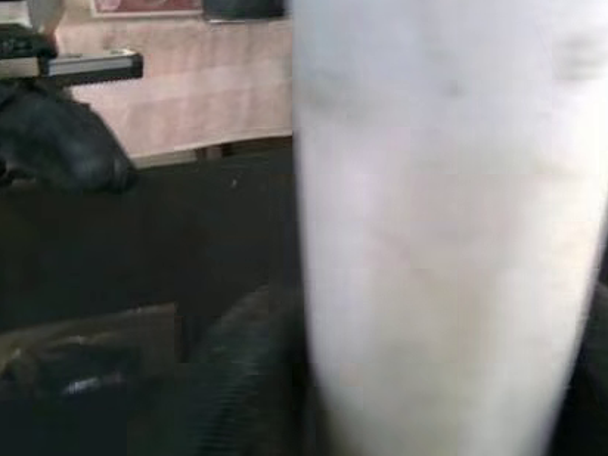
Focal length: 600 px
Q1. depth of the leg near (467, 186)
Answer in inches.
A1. About 2 inches.

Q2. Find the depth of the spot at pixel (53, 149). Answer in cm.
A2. Close to 22 centimeters.

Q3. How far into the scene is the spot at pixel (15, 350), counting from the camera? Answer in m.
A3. 0.38 meters.

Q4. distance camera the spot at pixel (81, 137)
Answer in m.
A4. The camera is 0.22 meters from the spot at pixel (81, 137).

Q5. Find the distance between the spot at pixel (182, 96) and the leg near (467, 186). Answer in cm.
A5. It's about 74 centimeters.

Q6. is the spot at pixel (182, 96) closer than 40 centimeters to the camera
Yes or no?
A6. No

